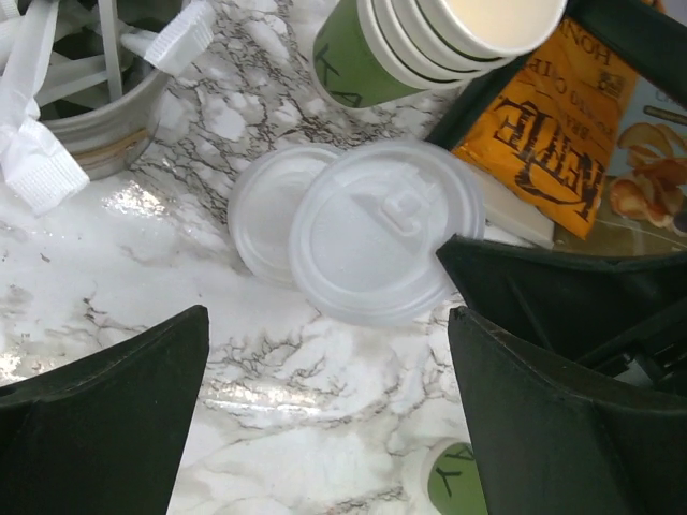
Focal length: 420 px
> In terms of the image's left and right, which way does the white lid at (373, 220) go to reach the paper cup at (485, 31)?
Right.
> If the robot picked up the paper cup, which way would it have to carry it in the image to reach the white lid, down or up?
Down.
